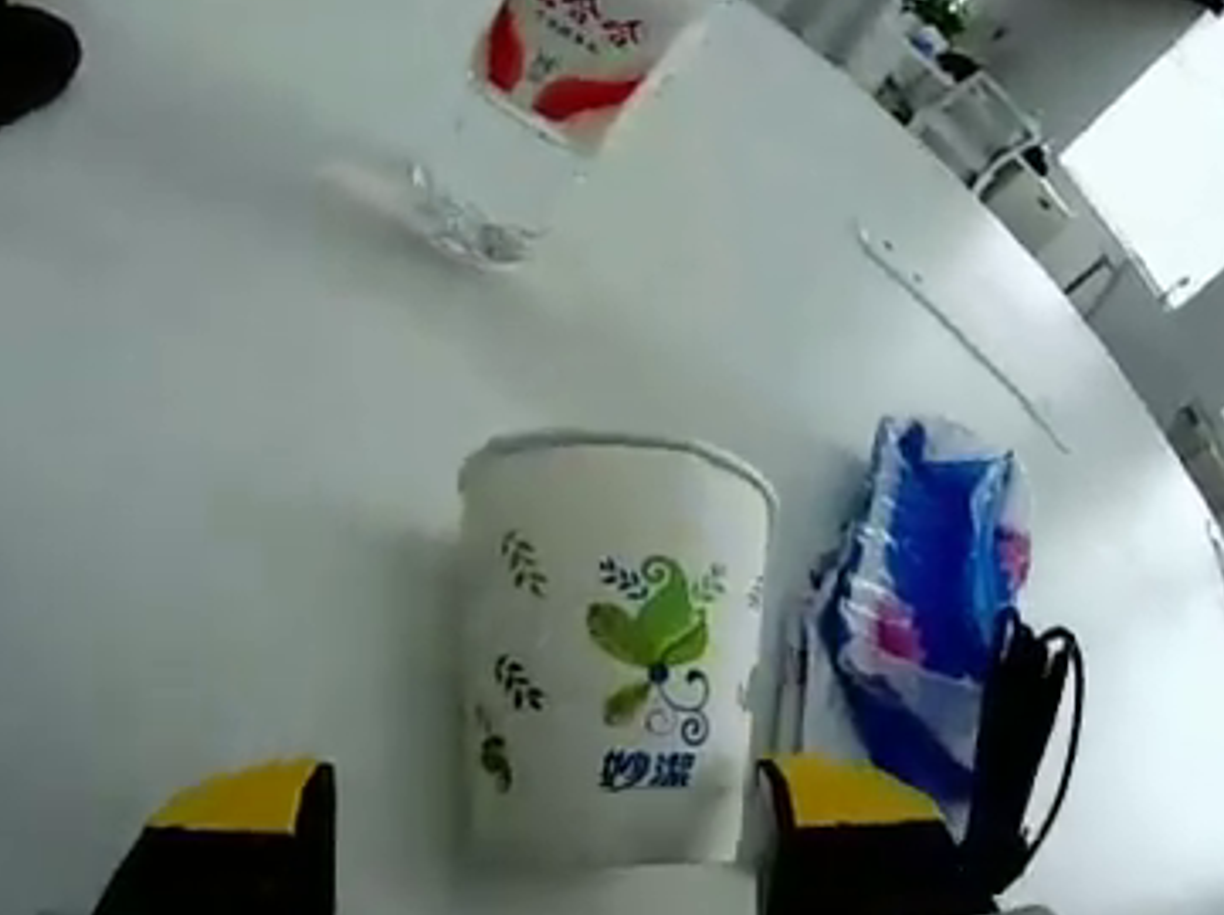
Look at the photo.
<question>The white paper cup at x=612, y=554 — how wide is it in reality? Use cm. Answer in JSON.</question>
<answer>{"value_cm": 5.7}</answer>
